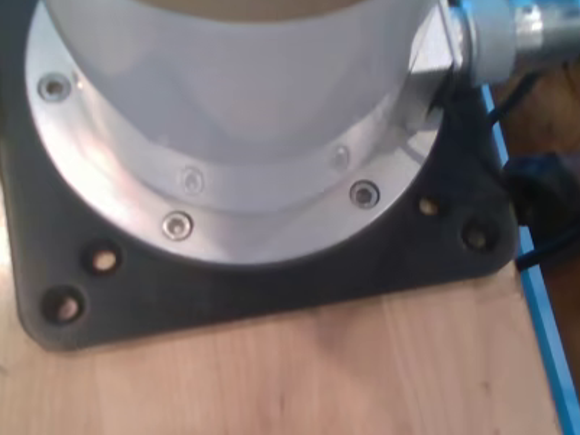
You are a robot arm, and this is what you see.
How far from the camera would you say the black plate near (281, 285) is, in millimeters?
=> 259 millimetres
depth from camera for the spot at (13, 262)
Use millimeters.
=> 255 millimetres
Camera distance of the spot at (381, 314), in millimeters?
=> 262 millimetres
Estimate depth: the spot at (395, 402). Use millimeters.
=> 254 millimetres
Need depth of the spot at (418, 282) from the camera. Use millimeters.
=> 262 millimetres
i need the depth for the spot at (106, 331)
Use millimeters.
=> 251 millimetres
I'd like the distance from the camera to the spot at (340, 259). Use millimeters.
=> 263 millimetres
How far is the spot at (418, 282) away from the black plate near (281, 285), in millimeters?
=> 41 millimetres
